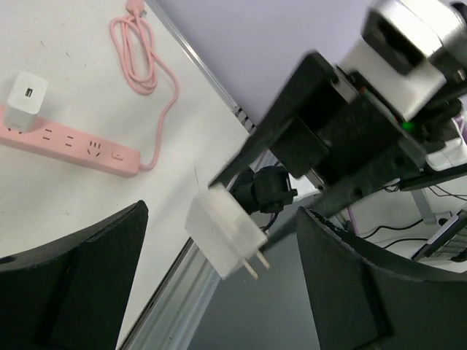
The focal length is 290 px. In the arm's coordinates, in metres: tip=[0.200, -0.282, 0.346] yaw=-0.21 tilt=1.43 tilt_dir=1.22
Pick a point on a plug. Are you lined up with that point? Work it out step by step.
Plug: pixel (26, 96)
Going straight down, the gripper lands at: (53, 278)
Gap right in the image ≈ -0.103 m
Gap up in the image ≈ 0.186 m
Image right, in the arm's axes = (cos(yaw), sin(yaw)) = (cos(-0.21), sin(-0.21)) = (0.978, -0.208)
Image up, in the arm's axes = (-sin(yaw), cos(yaw)) = (0.208, 0.978)
Move = gap right × image right + gap up × image up = -0.103 × (0.978, -0.208) + 0.186 × (0.208, 0.978) = (-0.062, 0.203) m
New position = tip + move = (0.200, -0.282) + (-0.062, 0.203) = (0.138, -0.079) m
Length of the move = √((-0.062)² + 0.203²) = 0.212 m
Lined up (within 0.02 m)? 0.212 ≥ 0.02, so no
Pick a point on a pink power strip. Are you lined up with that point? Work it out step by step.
Pink power strip: pixel (51, 138)
Going straight down, the gripper lands at: (53, 278)
Gap right in the image ≈ -0.060 m
Gap up in the image ≈ 0.175 m
Image right, in the arm's axes = (cos(yaw), sin(yaw)) = (cos(-0.21), sin(-0.21)) = (0.978, -0.208)
Image up, in the arm's axes = (-sin(yaw), cos(yaw)) = (0.208, 0.978)
Move = gap right × image right + gap up × image up = -0.060 × (0.978, -0.208) + 0.175 × (0.208, 0.978) = (-0.022, 0.184) m
New position = tip + move = (0.200, -0.282) + (-0.022, 0.184) = (0.178, -0.098) m
Length of the move = √((-0.022)² + 0.184²) = 0.185 m
Lined up (within 0.02 m)? 0.185 ≥ 0.02, so no
